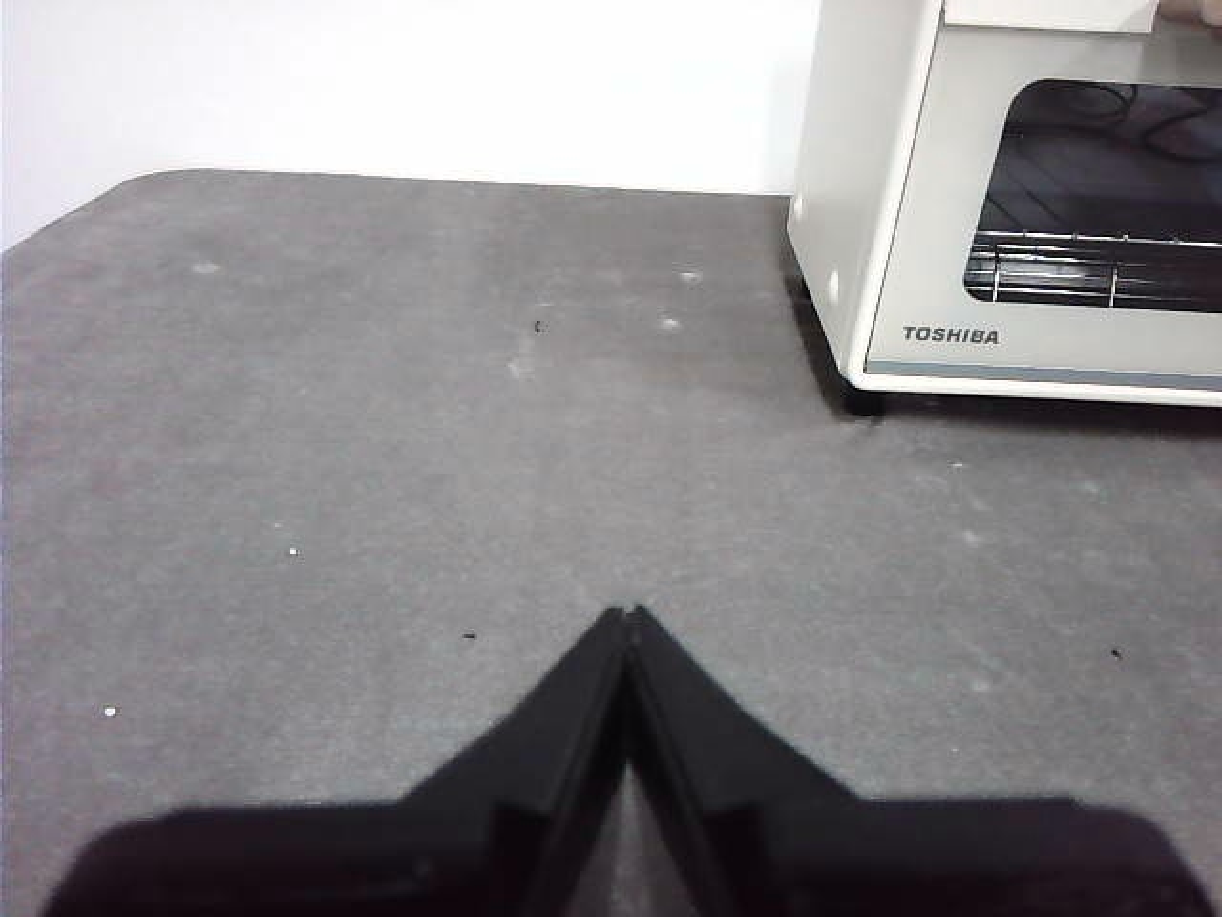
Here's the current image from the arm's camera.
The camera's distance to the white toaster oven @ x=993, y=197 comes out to 34.5 cm.
